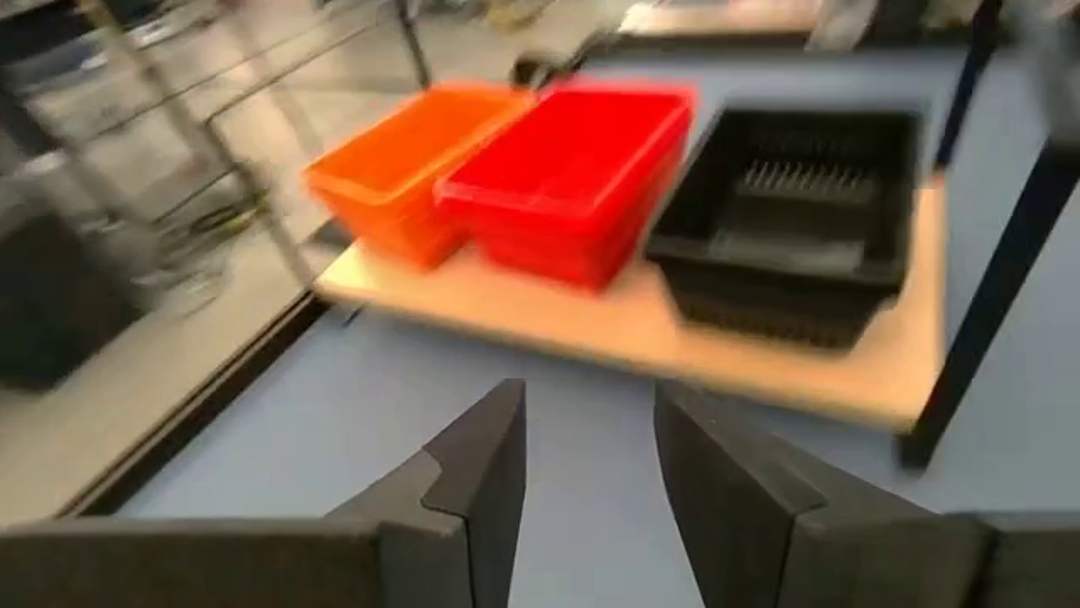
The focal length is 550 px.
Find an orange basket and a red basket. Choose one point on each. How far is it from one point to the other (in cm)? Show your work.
Orange basket: pixel (373, 178), depth: about 43.5 cm
Red basket: pixel (545, 178), depth: about 41.2 cm
Difference across the image: about 13.8 cm
Depth difference = 43.5 - 41.2 = 2.3 cm
Total distance = sqrt(difference across the image^2 + depth difference^2) = sqrt(13.8^2 + 2.3^2) = 14.0 cm
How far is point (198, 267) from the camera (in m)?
2.262
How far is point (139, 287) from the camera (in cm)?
205.7
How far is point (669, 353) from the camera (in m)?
0.287
